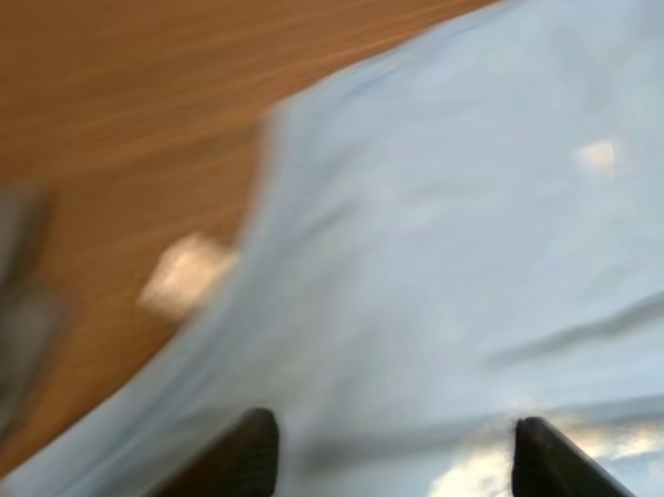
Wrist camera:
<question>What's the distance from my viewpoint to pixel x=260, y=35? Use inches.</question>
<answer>10.4 in</answer>
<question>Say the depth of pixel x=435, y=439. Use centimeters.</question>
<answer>24.0 cm</answer>
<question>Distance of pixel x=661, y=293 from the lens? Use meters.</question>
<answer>0.250 m</answer>
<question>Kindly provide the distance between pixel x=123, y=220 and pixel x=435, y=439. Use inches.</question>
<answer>6.7 in</answer>
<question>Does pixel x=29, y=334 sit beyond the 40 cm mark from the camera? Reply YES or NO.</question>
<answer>NO</answer>
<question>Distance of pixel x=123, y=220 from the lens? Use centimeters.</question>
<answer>25.3 cm</answer>
